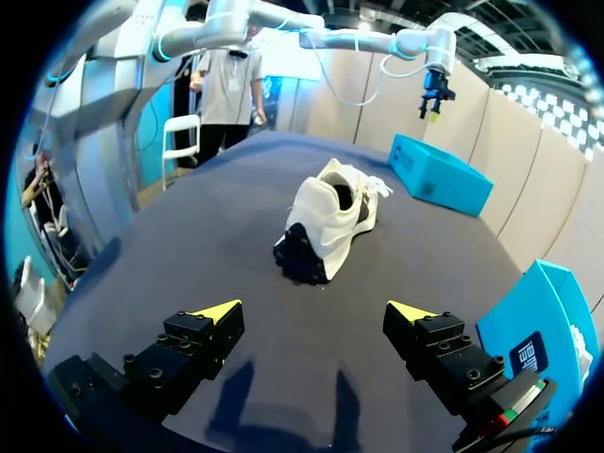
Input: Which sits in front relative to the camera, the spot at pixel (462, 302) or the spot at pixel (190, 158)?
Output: The spot at pixel (462, 302).
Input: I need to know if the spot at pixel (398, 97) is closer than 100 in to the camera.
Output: Yes.
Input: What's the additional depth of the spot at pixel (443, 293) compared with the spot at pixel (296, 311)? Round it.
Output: 2 in.
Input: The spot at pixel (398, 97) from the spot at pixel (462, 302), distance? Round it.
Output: 77 in.
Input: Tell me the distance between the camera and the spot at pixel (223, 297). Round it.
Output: 8 in.
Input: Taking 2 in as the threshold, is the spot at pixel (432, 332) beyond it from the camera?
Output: Yes.
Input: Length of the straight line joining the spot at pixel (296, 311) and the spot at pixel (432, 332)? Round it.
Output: 7 in.
